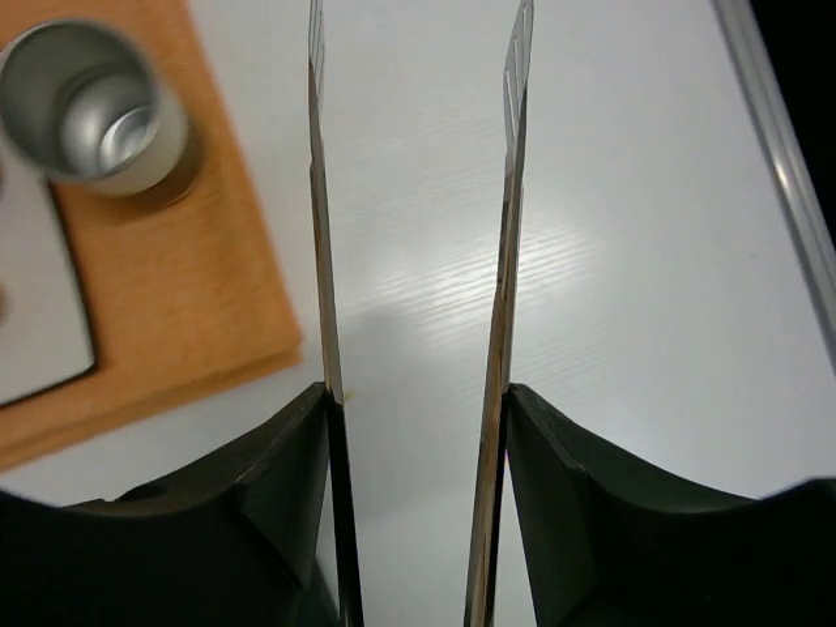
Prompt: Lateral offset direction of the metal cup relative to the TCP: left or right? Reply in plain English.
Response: Should be left.

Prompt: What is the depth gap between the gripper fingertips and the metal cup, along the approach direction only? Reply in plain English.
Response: 7.5 in forward.

